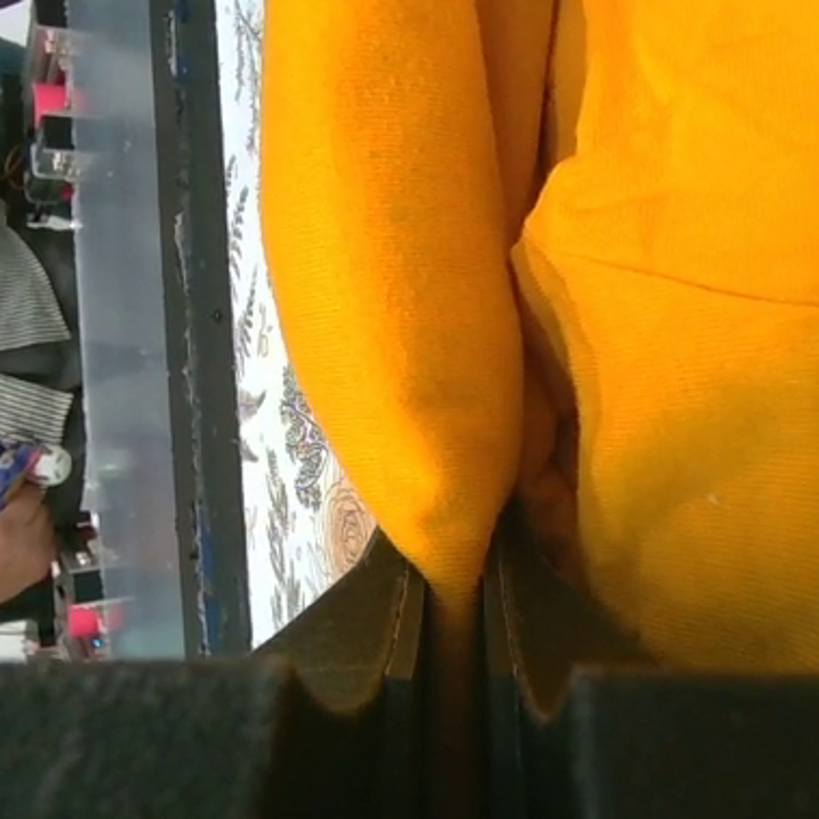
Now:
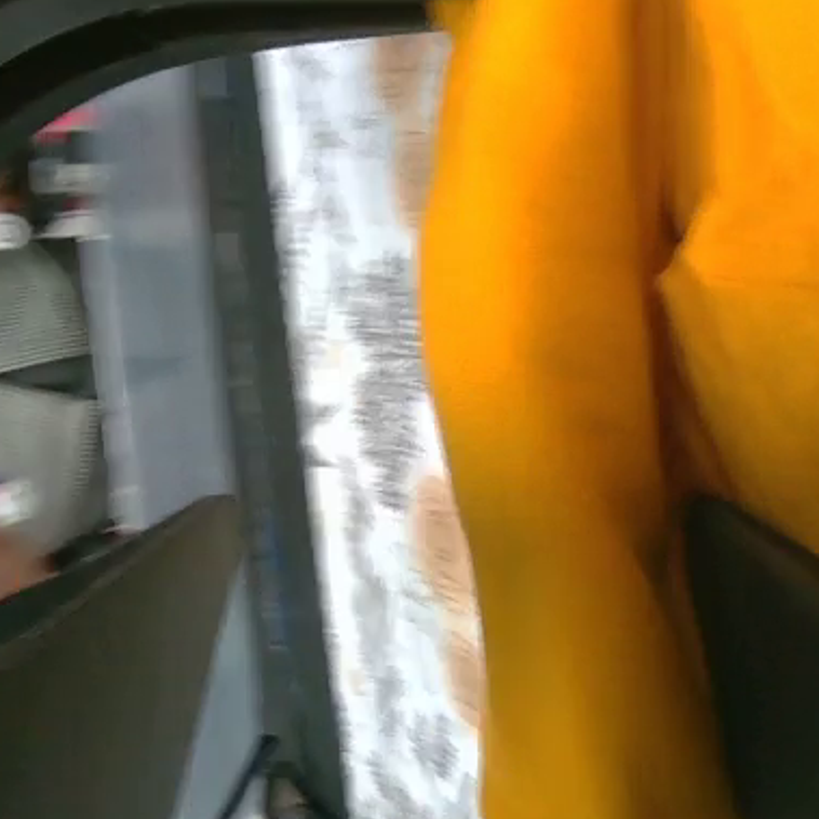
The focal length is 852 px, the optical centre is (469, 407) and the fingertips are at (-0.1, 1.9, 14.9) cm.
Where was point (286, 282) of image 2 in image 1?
[230, 266]
